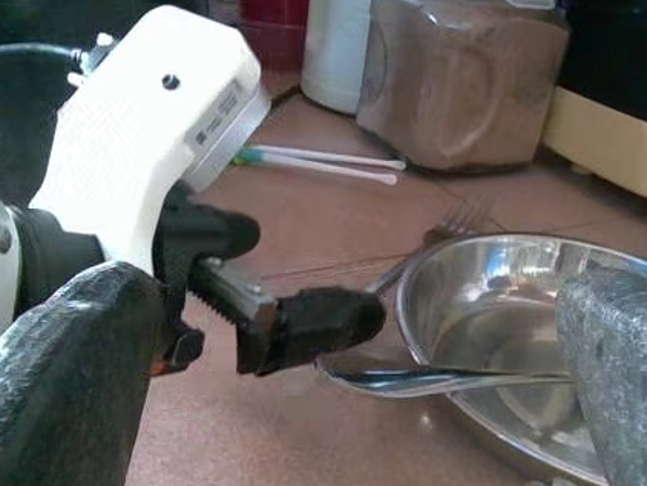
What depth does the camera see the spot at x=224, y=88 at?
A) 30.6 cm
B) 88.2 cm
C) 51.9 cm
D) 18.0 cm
D

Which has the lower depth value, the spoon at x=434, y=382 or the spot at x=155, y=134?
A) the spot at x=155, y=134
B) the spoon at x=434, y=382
A

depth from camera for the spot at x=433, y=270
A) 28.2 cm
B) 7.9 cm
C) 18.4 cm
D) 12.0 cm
A

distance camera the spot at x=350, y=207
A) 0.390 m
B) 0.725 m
A

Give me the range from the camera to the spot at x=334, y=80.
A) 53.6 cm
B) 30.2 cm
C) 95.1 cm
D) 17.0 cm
A

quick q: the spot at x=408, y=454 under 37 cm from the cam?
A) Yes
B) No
A

